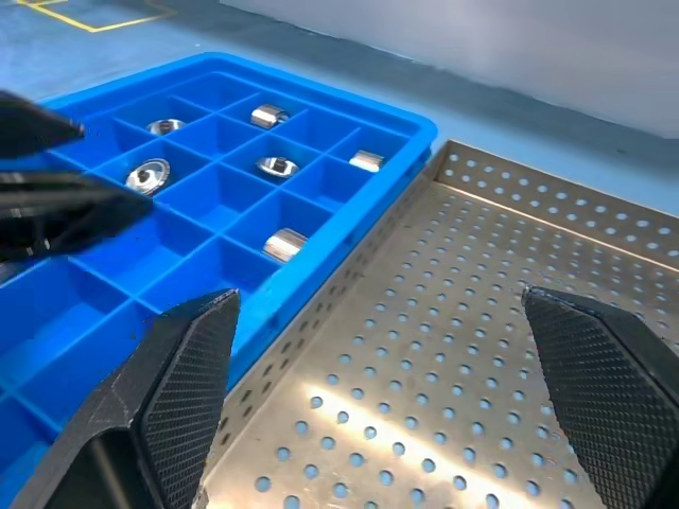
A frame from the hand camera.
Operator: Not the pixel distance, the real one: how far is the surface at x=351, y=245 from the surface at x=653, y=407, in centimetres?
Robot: roughly 19cm
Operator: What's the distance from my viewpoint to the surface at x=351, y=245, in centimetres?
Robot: roughly 24cm
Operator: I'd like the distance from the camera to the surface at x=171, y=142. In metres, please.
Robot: roughly 0.31m
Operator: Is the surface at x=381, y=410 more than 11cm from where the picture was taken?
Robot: yes
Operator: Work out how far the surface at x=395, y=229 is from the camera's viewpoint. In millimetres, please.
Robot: roughly 319mm
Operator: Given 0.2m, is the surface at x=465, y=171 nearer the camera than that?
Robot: no
